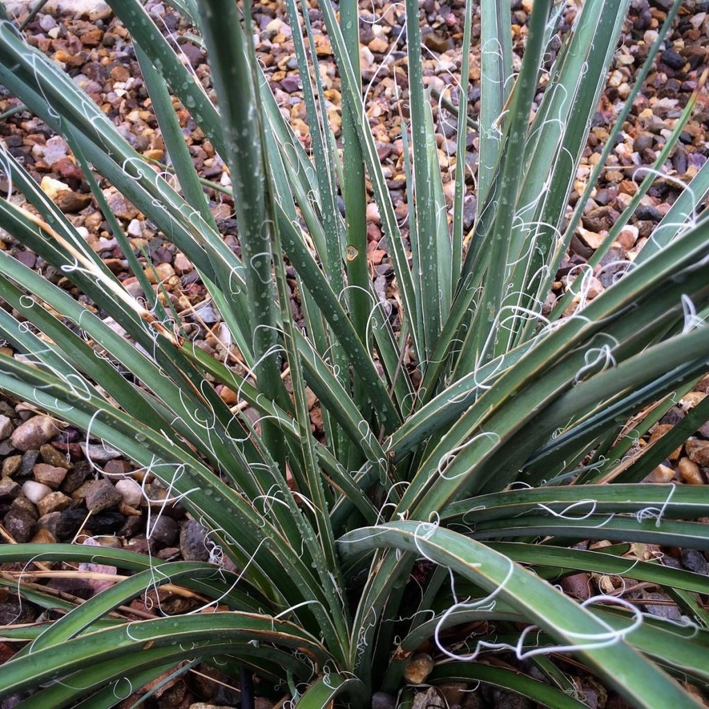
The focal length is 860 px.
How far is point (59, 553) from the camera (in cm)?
49.2
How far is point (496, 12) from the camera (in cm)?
58.1
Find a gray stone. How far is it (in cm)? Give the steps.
Position in the image: (33, 433)
Endpoints: (12, 443), (54, 423)
Span in pixels = sqrt((54 - 12)**2 + (443 - 423)**2) = 47 px
Actual span ~ 3.6 cm
Depth = focal length * actual span / span in pixels = 860 * 3.6 / 47 = 65.9 cm
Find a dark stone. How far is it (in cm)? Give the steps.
Position in the image: (194, 541)
Endpoints: (189, 520), (197, 561)
Span in pixels = sqrt((197 - 189)**2 + (561 - 520)**2) = 42 px
Actual span ~ 3.0 cm
Depth = focal length * actual span / span in pixels = 860 * 3.0 / 42 = 61.4 cm
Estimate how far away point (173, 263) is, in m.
0.78
